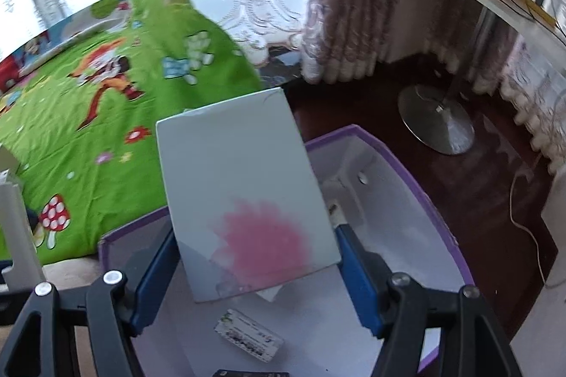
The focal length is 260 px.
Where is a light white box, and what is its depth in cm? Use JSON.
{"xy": [250, 223], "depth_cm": 10.6}
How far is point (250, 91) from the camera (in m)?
0.30
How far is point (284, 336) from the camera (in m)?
0.25
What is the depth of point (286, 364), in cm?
23.2
